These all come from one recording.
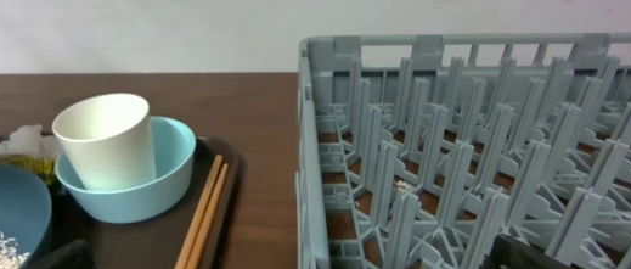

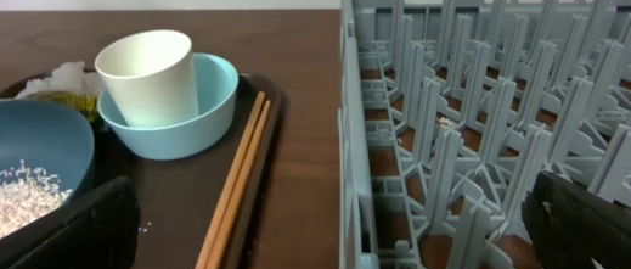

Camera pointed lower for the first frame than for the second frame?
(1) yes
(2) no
(2) no
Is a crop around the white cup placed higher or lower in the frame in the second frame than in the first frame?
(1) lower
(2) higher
(2) higher
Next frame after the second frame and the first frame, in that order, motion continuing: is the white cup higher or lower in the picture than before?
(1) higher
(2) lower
(2) lower
